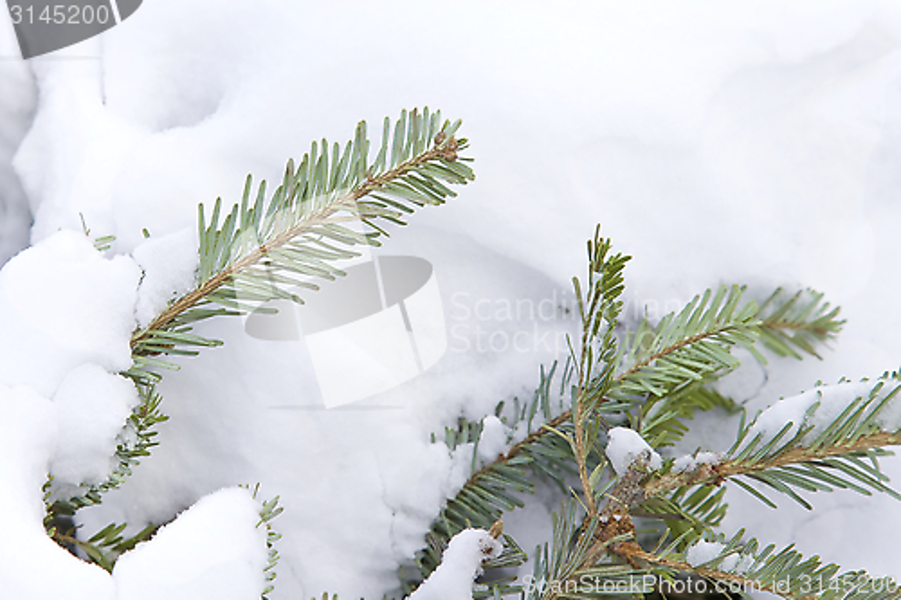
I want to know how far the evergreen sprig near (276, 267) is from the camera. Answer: approximately 10.1 in
